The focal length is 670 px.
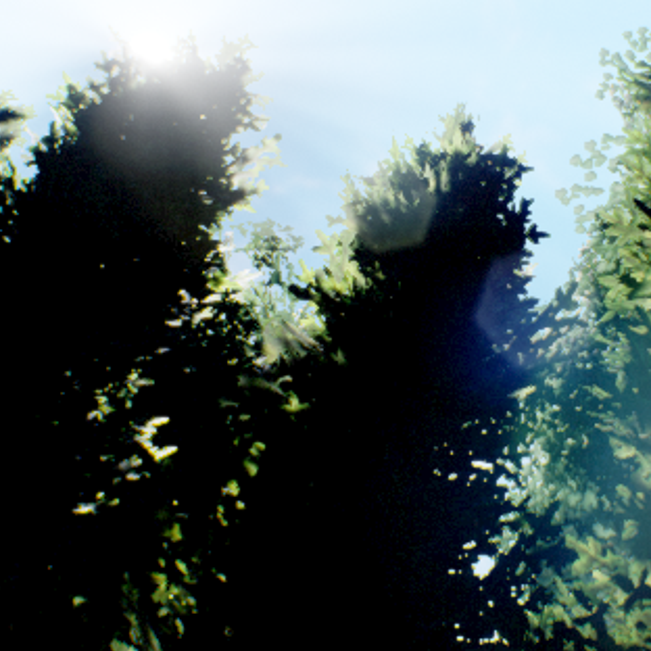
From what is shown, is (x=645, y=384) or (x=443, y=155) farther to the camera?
(x=443, y=155)

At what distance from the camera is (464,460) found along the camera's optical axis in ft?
24.9

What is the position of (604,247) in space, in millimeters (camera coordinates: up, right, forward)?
(2161, 7751, 17372)

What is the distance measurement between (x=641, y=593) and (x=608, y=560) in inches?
90.7

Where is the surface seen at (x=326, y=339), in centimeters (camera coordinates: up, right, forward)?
(-13, 7, 831)

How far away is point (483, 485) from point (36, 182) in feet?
26.7

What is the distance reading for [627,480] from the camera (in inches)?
643

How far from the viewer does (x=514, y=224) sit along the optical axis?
920cm

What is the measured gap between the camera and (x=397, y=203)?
28.3ft

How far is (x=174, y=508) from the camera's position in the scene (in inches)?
299

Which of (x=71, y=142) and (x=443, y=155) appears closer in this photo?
(x=443, y=155)

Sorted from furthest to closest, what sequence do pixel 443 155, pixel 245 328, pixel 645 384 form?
pixel 245 328
pixel 443 155
pixel 645 384

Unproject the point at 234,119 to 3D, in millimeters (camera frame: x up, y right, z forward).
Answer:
(4056, -1690, 13232)

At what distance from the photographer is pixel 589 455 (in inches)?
753

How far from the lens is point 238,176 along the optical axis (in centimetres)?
1245

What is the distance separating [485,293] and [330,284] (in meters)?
1.88

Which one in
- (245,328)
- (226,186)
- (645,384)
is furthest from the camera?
(245,328)

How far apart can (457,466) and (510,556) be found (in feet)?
4.09

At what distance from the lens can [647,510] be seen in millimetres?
6027

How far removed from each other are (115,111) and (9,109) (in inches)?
146

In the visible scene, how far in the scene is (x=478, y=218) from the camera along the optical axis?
9218 millimetres

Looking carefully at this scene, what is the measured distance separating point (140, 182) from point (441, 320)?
19.2ft
